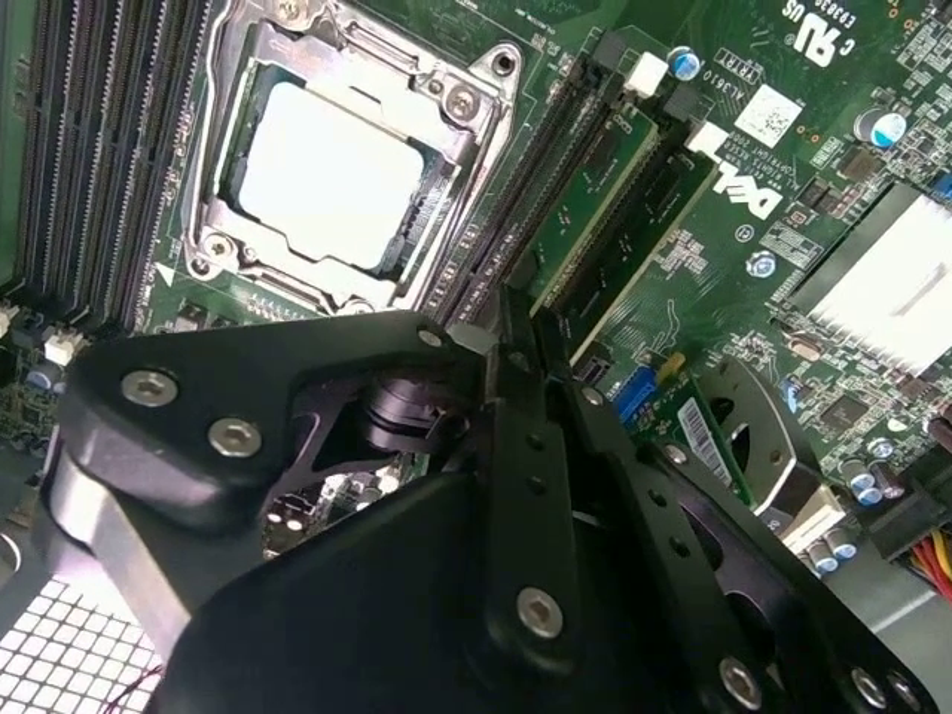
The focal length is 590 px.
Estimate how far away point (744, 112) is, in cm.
15.2
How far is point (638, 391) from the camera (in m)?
0.191
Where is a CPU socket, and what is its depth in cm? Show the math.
Location: (333, 171)
Opposite edges: (203, 127), (479, 193)
Size in pixels = sqrt((479 - 203)^2 + (193 - 127)^2) = 284 px
Real size ≈ 7.7 cm
Distance = focal length * real size / size in pixels = 590 * 7.7 / 284 = 16.0 cm
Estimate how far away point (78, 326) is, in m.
0.188
